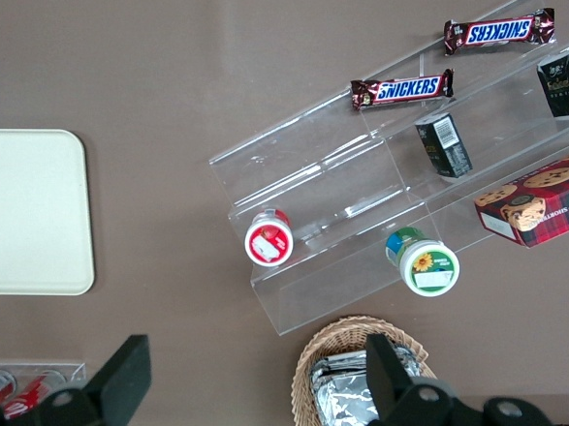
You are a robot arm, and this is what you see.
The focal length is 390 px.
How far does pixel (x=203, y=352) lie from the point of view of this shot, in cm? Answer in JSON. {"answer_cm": 62.1}
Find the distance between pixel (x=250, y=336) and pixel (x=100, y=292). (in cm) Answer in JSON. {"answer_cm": 24.4}
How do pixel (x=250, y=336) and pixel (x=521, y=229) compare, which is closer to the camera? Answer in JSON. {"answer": "pixel (x=521, y=229)"}
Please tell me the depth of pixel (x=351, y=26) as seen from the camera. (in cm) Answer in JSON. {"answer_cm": 51.6}
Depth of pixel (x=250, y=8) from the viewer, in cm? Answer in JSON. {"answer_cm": 51.3}
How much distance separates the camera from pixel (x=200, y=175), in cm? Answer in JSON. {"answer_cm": 56.1}
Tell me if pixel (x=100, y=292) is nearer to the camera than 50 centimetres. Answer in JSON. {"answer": false}
